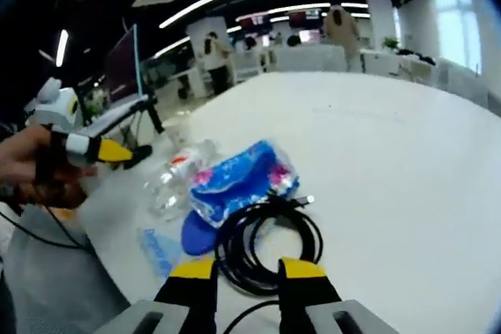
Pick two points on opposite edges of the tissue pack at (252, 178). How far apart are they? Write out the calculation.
Real size ~ 13.6 cm
Endpoints: (194, 208), (288, 161)
Apparent size = sqrt((288 - 194)**2 + (208 - 161)**2) = 105 px
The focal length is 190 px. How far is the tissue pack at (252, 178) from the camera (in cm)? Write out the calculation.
Distance = focal length * real size / apparent size = 190 * 13.6 / 105 = 24.6 cm
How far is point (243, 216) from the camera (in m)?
0.221
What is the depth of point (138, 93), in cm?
44.7
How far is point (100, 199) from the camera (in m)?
0.368
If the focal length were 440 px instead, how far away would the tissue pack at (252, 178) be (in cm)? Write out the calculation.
Distance = focal length * real size / apparent size = 440 * 13.6 / 105 = 57.0 cm
